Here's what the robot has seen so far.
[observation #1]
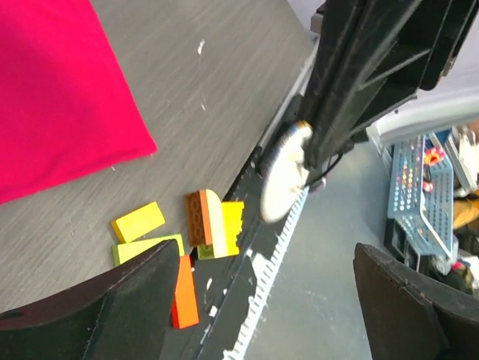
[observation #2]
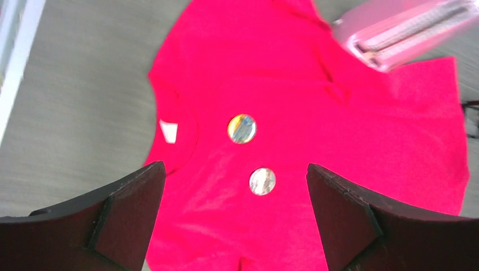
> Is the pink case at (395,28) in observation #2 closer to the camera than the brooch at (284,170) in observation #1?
no
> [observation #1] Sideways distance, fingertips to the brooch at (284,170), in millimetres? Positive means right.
9
